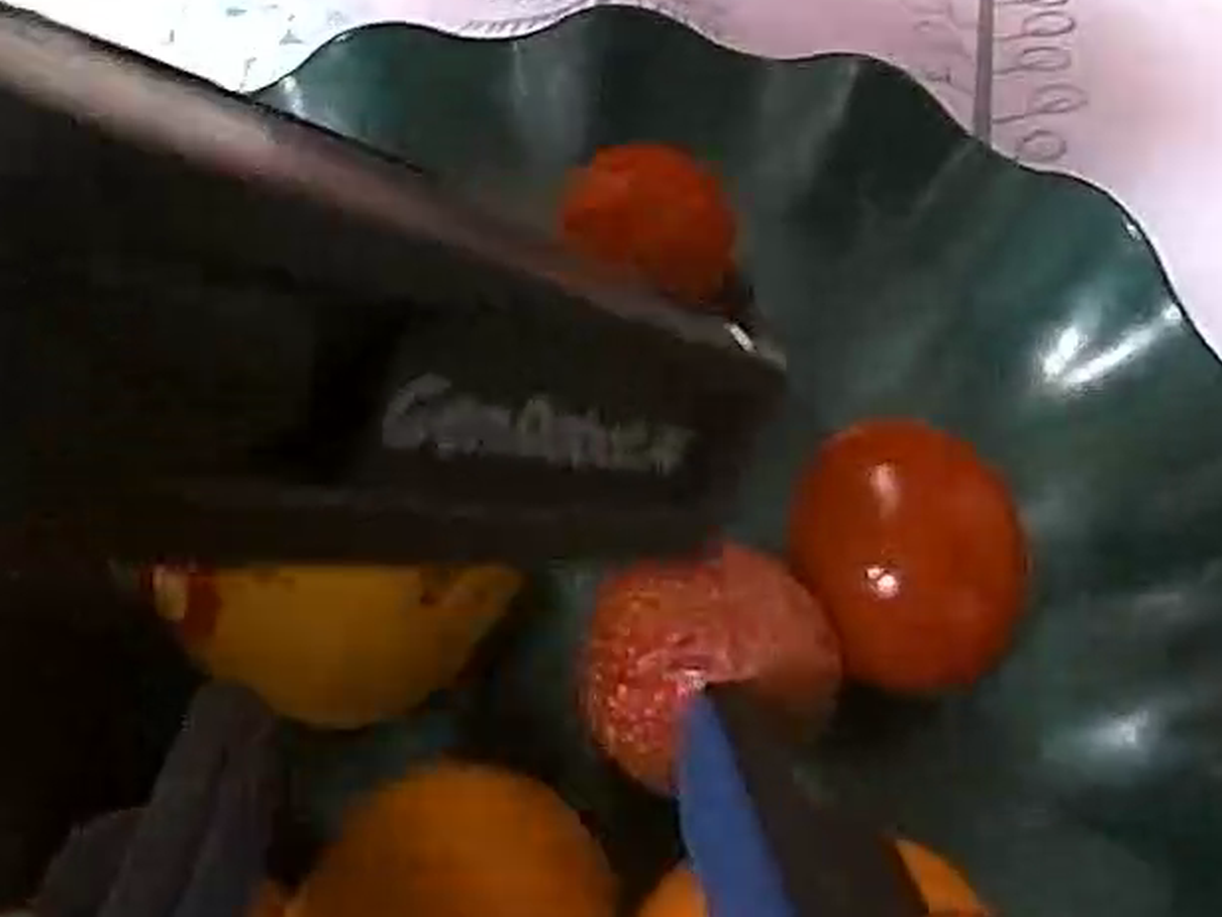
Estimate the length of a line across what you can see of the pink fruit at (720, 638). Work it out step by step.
Real size ~ 3.1 cm
Endpoints: (580, 715), (809, 590)
Apparent size = sqrt((809 - 580)**2 + (715 - 590)**2) = 261 px
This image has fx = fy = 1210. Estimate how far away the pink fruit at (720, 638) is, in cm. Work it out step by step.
Distance from the camera = focal length * real size / apparent size = 1210 * 3.1 / 261 = 14.4 cm
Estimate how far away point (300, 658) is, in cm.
13.6
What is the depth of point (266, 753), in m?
0.109
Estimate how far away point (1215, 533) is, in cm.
14.2
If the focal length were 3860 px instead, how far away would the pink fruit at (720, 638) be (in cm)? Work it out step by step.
Distance from the camera = focal length * real size / apparent size = 3860 * 3.1 / 261 = 45.8 cm
